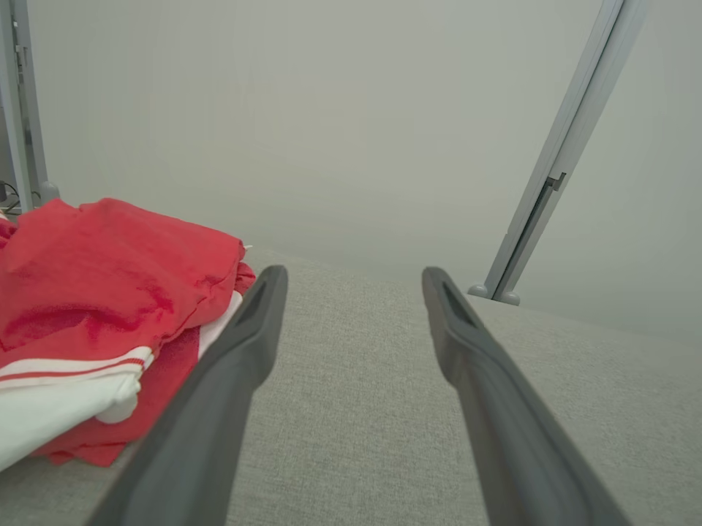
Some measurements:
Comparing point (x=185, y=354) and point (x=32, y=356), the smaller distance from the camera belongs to point (x=32, y=356).
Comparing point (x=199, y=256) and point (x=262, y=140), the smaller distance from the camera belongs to point (x=199, y=256).
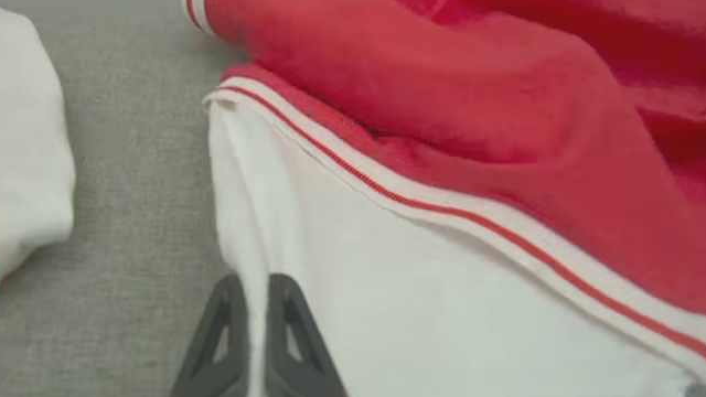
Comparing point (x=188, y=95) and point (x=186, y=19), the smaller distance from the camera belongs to point (x=188, y=95).
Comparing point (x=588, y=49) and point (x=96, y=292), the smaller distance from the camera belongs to point (x=96, y=292).
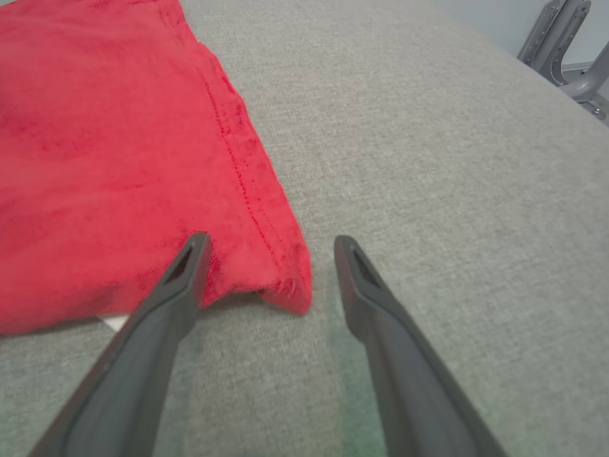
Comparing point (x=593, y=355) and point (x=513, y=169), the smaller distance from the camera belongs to point (x=593, y=355).
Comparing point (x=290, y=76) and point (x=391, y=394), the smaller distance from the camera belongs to point (x=391, y=394).
